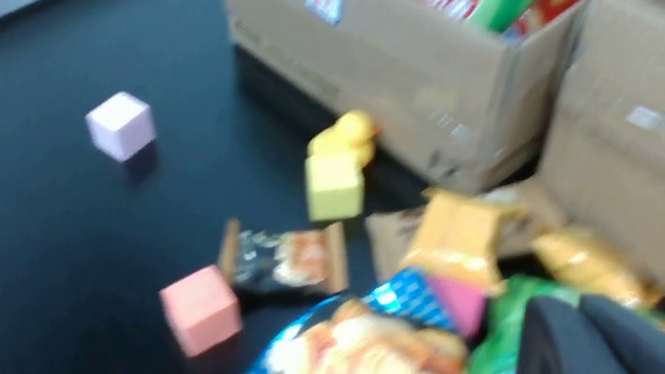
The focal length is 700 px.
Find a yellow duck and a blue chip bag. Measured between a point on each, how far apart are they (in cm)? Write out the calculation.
Yellow duck: at (352, 134), depth ≈ 56.5 cm
Blue chip bag: at (382, 354), depth ≈ 40.6 cm
Offset across the image ≈ 13.3 cm
Depth offset = 56.5 - 40.6 = 15.9 cm
Distance = √(offset across the image² + depth offset²) = √(13.3² + 15.9²) = 20.7 cm
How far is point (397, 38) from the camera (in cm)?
51.9
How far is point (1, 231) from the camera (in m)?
0.55
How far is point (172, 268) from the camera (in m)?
0.52
